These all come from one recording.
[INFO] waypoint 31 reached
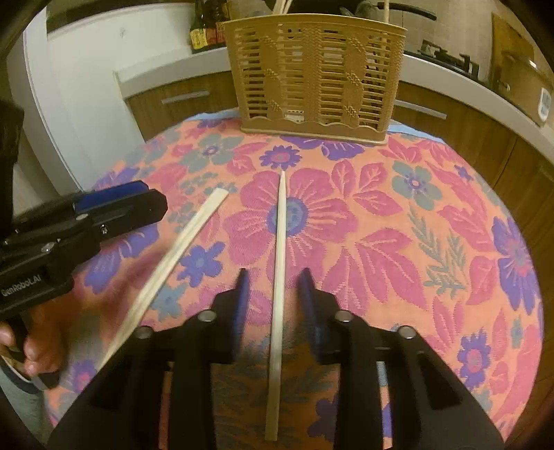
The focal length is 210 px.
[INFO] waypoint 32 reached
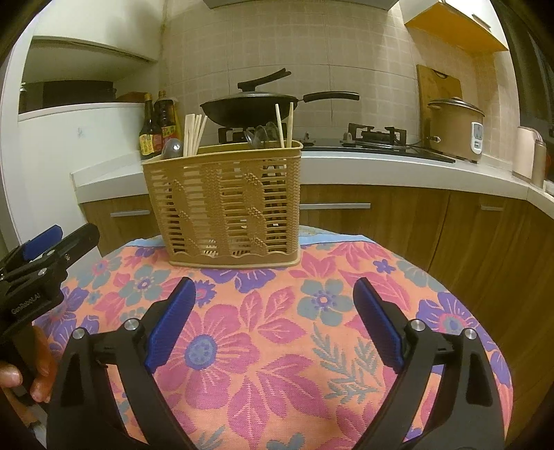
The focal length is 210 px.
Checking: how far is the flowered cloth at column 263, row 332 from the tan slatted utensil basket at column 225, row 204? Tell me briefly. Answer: About 13.7 centimetres.
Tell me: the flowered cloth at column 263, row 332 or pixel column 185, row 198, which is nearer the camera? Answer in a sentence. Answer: That's the flowered cloth at column 263, row 332.
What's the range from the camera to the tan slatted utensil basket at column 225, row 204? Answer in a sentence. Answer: The camera is 22.5 centimetres from the tan slatted utensil basket at column 225, row 204.
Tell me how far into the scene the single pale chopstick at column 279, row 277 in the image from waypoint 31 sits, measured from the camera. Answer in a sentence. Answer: I'd estimate 13.1 centimetres.
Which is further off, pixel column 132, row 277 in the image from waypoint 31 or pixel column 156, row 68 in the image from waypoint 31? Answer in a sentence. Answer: Pixel column 156, row 68 in the image from waypoint 31 is farther.
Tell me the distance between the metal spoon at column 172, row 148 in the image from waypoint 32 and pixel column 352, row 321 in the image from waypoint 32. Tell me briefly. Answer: About 30.3 centimetres apart.
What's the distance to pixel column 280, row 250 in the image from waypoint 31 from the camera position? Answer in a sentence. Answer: The camera is 14.3 centimetres from pixel column 280, row 250 in the image from waypoint 31.
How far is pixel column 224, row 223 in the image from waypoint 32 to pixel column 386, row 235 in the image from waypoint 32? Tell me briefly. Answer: Roughly 36.8 centimetres.
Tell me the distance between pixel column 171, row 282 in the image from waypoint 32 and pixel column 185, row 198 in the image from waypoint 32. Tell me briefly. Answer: About 11.0 centimetres, straight-line.
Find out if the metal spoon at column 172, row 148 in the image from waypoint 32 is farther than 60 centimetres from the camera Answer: no
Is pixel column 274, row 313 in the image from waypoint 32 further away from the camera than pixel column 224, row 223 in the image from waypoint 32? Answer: no
